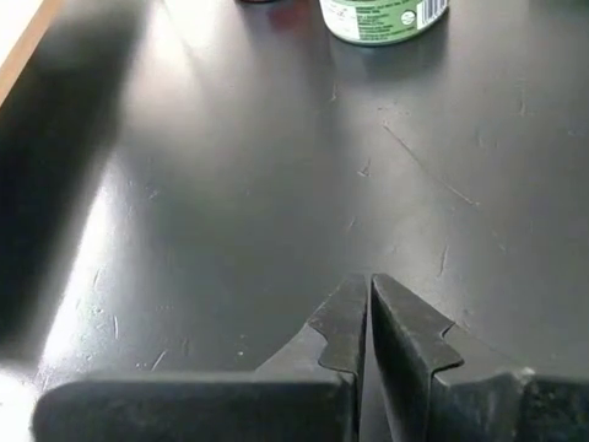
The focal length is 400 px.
Q1. The surface at (157, 354) and the surface at (5, 54): which is further from the camera?
A1. The surface at (5, 54)

Q2. Pick the nearer of the surface at (155, 251) and the surface at (416, 240).
A2. The surface at (416, 240)

Q3. Check if the surface at (506, 252) is closer to camera than the surface at (140, 295).
A3. Yes

Q4. the depth at the surface at (422, 141)? A rough figure will do.
A4. 8 inches

Q5. Calculate the distance from the surface at (416, 240) to the surface at (157, 354). A rough figure will do.
A5. 5 inches

Q6. How far do you reckon the surface at (422, 141) is from the surface at (5, 54)? A rough figure will do.
A6. 10 inches

Q7. What is the true 3D distance from the surface at (506, 252) to the surface at (140, 295)? A rough figure will do.
A7. 7 inches

